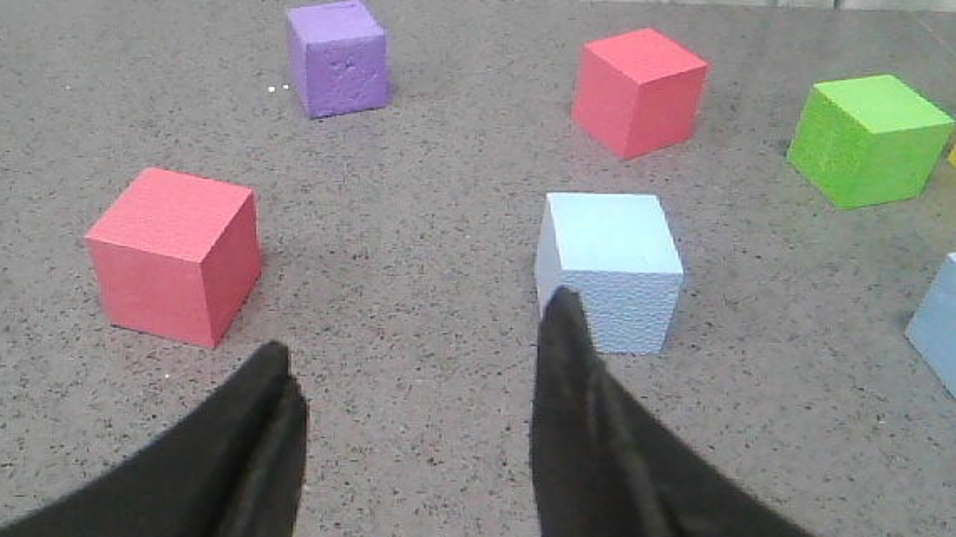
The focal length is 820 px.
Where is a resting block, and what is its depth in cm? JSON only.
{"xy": [174, 246], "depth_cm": 39.2}
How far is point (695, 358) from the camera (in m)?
0.430
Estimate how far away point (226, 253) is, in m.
0.413
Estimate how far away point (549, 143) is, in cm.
58.5
